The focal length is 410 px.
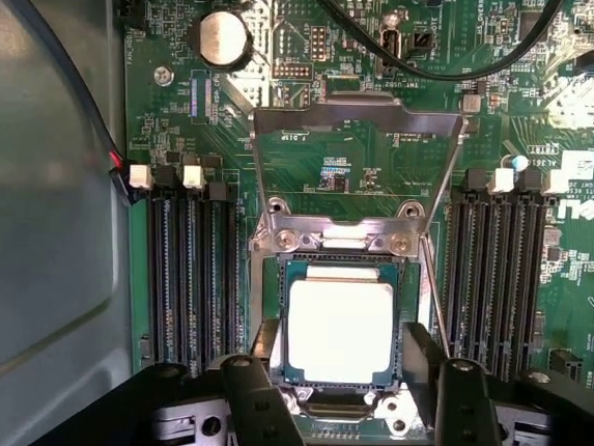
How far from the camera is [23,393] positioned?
12.0cm

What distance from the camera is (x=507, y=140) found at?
161 mm

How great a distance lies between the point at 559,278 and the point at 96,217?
18.8cm

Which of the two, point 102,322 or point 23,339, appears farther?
point 102,322

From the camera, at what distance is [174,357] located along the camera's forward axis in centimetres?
17.9

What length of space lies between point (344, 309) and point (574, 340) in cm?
10.1

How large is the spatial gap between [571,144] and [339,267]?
106 mm

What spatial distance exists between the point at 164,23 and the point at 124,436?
14.9 centimetres

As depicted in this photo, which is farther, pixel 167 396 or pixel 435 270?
pixel 435 270

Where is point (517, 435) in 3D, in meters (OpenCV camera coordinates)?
(0.051, 0.049, 0.092)

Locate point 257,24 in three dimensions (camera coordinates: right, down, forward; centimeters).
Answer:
(-1.6, -7.9, 16.2)

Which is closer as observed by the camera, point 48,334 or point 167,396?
point 167,396

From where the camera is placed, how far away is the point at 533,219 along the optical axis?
0.522ft

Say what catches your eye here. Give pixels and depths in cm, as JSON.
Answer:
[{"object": "socket", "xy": [283, 291], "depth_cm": 17.0}, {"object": "cpu", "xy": [340, 331], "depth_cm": 16.7}]

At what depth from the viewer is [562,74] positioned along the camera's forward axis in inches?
6.16

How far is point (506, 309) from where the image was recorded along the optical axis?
0.17 meters

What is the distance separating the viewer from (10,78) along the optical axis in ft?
0.36

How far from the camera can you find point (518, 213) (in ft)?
0.53
